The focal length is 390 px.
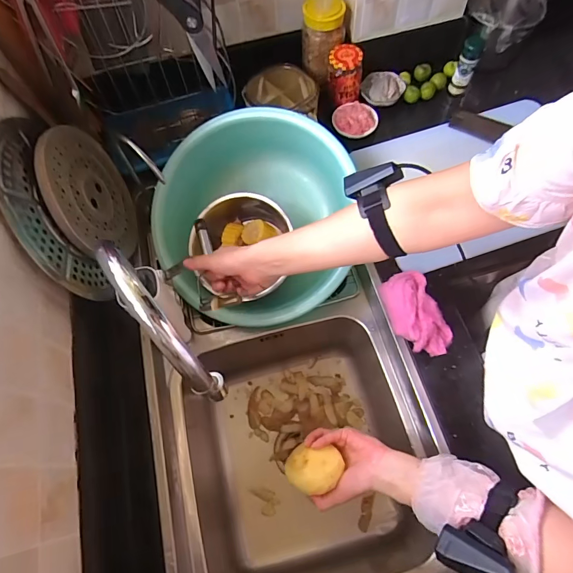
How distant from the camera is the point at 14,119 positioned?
54.6cm

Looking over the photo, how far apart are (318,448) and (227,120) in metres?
0.565

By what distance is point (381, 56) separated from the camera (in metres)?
0.842

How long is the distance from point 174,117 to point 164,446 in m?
0.643

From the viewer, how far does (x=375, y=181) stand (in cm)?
47.4

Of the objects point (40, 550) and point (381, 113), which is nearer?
point (40, 550)

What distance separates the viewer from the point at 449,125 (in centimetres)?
80.5

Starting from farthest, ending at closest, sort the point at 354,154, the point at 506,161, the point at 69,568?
1. the point at 354,154
2. the point at 69,568
3. the point at 506,161

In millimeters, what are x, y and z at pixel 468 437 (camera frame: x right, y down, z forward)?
(265, 220, 568)

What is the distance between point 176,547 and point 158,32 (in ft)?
2.481

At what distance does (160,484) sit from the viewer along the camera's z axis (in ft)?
1.888

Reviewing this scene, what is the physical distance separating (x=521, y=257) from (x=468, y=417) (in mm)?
302

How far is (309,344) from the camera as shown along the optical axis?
84.6 cm

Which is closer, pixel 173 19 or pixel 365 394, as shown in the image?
pixel 173 19

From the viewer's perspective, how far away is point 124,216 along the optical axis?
0.716m

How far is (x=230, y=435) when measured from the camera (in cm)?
80.5

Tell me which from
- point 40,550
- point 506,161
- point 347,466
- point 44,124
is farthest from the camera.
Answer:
point 44,124

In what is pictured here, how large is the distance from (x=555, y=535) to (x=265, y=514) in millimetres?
506

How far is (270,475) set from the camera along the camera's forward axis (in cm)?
77.1

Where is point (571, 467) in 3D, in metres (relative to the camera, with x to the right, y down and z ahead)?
(0.239, 0.152, 0.328)

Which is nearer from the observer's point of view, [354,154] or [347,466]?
[347,466]

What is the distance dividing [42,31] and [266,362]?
0.666 m

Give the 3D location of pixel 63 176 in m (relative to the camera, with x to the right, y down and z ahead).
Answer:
(-0.329, -0.162, 0.576)
